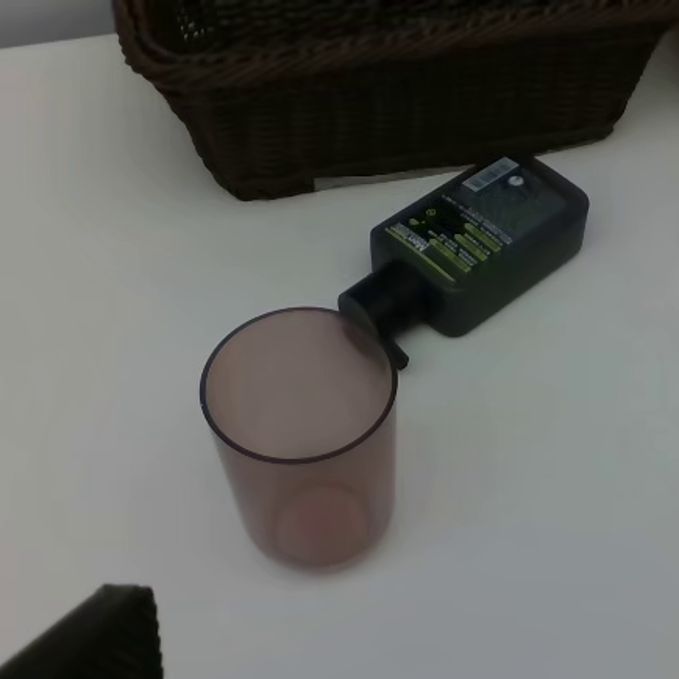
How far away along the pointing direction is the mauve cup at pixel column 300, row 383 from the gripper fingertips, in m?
0.244 m
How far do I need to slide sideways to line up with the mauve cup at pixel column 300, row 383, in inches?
2.0 in to the left
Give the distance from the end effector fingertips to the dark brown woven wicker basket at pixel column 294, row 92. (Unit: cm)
38.9 cm
